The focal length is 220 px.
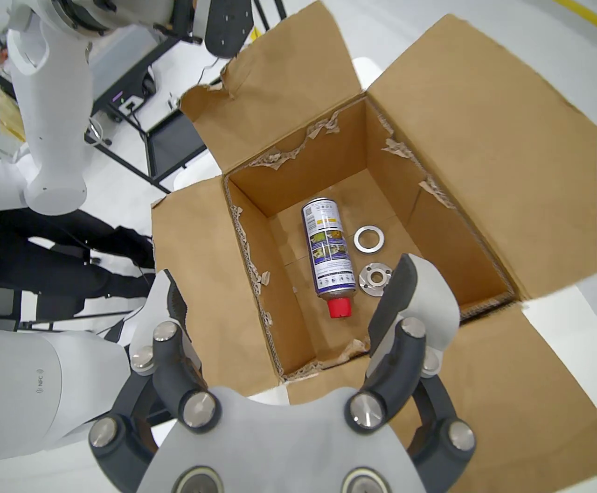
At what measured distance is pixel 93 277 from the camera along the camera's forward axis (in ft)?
2.910

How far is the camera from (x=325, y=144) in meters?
0.371

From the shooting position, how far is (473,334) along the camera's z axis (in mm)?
183

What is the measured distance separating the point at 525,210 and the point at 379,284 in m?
0.213

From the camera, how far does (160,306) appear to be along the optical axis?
0.090 meters

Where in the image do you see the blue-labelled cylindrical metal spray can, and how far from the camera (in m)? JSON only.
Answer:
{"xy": [330, 251], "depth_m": 0.356}

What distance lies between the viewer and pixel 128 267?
132.7cm

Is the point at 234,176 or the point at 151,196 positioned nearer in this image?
the point at 234,176

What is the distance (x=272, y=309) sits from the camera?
29.8 cm

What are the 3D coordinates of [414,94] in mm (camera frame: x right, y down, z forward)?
(138, -174, 261)

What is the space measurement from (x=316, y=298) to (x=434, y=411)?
1.099 ft

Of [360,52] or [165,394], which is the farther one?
[360,52]

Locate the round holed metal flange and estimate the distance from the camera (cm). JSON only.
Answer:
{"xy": [367, 284], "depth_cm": 37.4}

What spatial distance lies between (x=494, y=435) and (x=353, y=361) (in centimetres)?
11.2

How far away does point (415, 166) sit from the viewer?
10.18 inches

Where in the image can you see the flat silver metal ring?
[357,240]

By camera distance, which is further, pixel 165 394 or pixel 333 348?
pixel 333 348

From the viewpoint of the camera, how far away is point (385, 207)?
0.413 meters

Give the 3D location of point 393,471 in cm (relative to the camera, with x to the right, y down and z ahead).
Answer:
(2.4, 5.7, 5.3)

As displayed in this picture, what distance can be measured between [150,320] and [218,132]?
0.322 meters
